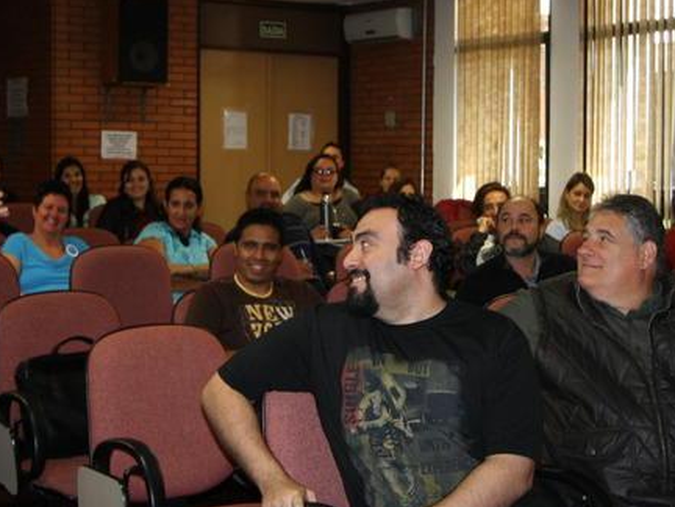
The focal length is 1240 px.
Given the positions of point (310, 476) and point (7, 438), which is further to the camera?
point (7, 438)

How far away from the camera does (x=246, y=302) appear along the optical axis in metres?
4.41

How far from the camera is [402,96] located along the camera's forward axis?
40.3 feet

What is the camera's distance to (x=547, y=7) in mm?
10655

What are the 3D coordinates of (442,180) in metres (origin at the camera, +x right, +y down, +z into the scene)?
(1.00, -0.69, 11.79)

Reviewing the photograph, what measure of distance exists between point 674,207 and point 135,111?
18.0ft

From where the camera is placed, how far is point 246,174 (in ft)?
41.1

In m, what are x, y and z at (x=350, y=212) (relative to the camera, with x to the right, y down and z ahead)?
(0.10, -0.31, 9.28)

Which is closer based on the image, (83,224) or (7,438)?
(7,438)

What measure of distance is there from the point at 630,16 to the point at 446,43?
2246mm

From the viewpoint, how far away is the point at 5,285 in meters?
5.37

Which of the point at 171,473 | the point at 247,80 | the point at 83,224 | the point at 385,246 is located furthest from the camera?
the point at 247,80

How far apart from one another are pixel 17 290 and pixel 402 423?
318 cm

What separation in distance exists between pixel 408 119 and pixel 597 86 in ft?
7.95

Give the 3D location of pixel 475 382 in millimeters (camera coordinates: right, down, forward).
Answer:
(300, 279, 2695)

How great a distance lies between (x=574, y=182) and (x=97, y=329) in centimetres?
514

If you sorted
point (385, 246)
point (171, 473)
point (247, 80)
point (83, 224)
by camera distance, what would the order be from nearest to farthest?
1. point (385, 246)
2. point (171, 473)
3. point (83, 224)
4. point (247, 80)

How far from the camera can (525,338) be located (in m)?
2.83

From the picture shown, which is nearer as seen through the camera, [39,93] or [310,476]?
[310,476]

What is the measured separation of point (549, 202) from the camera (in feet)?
35.3

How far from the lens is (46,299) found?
4.46m

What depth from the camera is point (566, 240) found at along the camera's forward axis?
297 inches

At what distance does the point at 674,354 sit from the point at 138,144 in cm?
919
